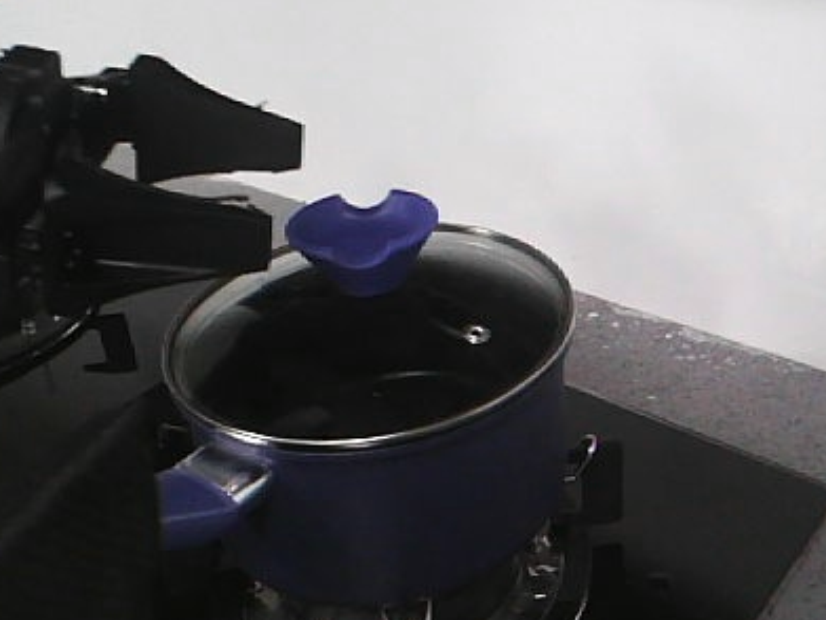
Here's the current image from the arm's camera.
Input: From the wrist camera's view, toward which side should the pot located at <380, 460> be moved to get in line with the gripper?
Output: Right
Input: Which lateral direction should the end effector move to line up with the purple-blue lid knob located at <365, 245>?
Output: Left
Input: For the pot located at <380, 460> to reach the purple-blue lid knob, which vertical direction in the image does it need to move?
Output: Up
